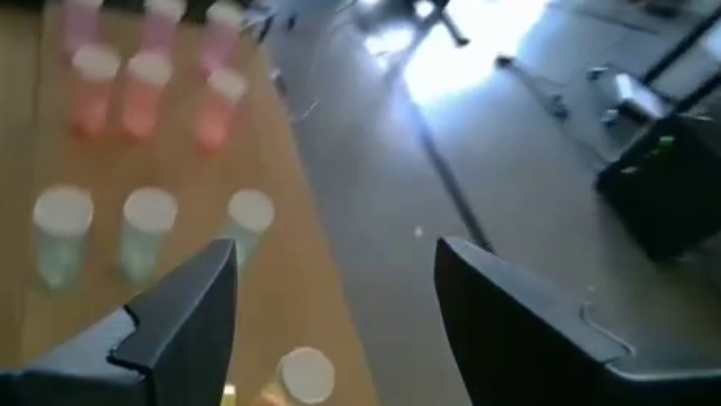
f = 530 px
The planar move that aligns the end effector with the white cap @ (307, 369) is 5 mm left and 119 mm down.
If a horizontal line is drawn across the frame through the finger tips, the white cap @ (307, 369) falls below it.
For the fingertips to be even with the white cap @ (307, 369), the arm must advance 101 mm.
